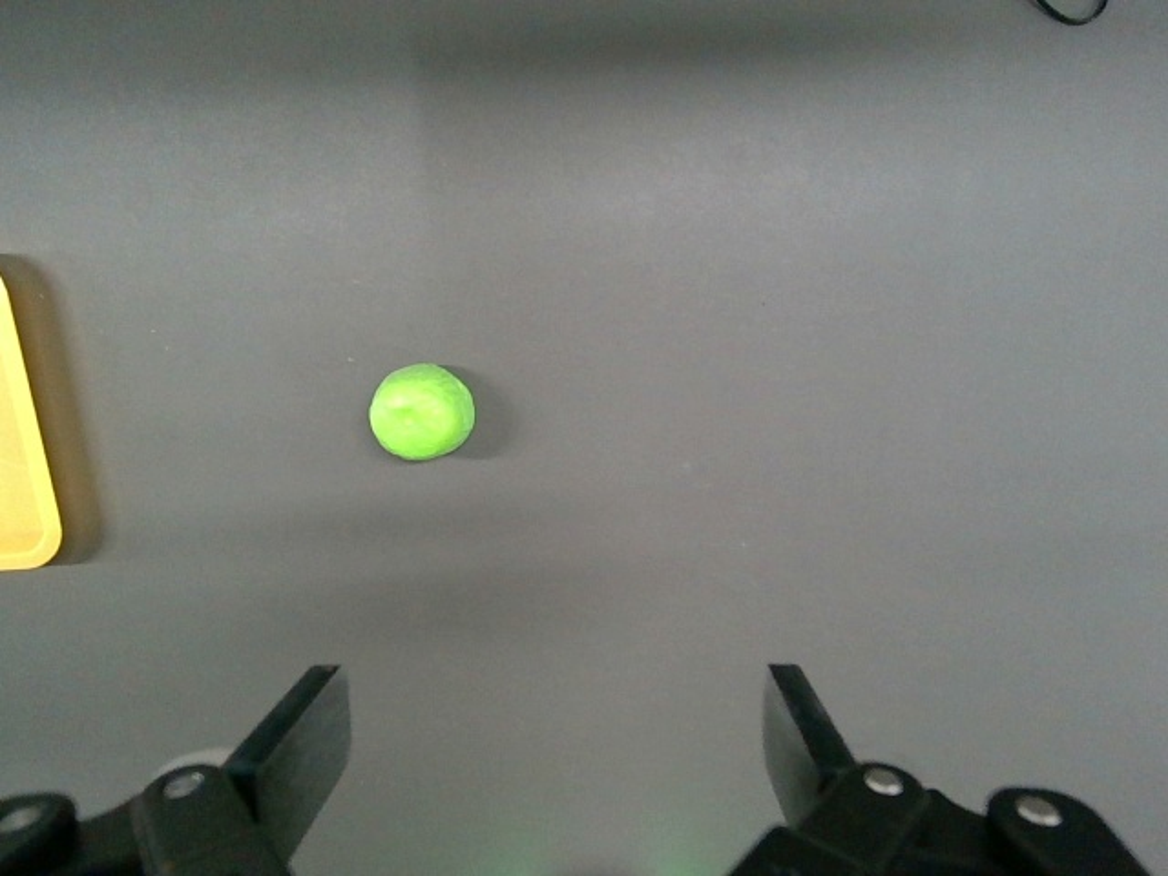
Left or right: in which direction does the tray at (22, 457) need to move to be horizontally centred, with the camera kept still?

Right.

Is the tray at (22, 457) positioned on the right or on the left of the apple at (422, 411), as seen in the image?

Left.

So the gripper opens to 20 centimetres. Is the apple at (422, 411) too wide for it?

No.

